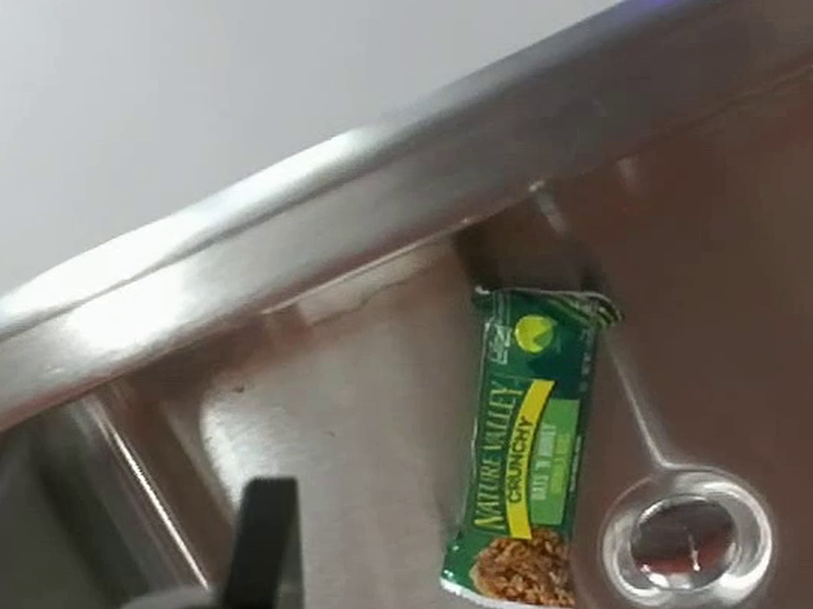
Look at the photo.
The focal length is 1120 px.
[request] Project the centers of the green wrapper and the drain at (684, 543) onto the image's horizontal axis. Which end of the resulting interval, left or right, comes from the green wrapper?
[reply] left
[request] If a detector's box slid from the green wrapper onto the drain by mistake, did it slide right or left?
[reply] right
